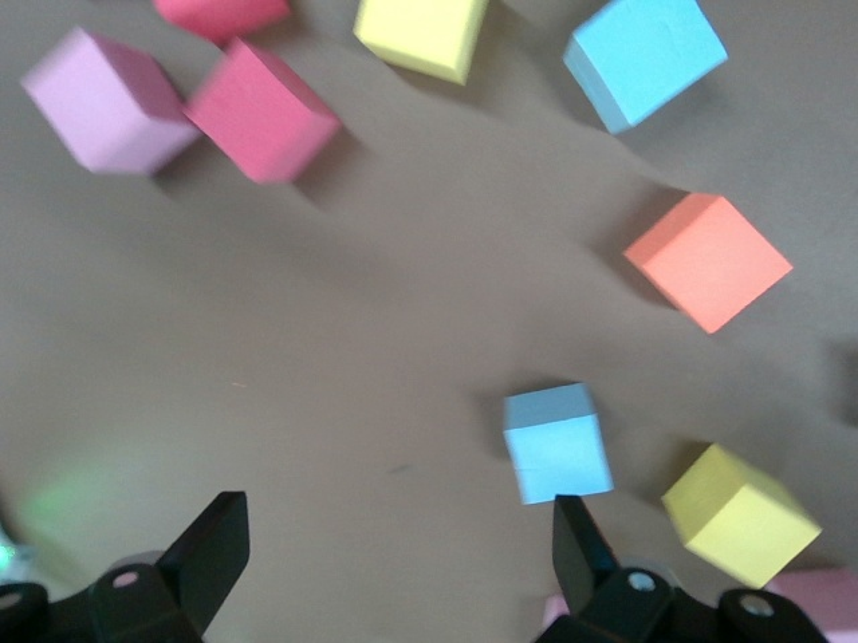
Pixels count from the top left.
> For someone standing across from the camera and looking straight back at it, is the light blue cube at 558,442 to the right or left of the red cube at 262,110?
Left.
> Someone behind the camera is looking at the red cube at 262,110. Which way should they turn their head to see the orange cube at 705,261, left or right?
Right.
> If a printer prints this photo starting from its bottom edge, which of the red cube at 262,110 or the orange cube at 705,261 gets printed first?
The orange cube.
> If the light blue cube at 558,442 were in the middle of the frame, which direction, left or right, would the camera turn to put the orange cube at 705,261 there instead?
Right.
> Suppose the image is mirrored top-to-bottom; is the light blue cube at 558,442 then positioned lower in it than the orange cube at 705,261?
No.
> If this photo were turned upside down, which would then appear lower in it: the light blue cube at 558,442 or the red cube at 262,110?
The red cube.
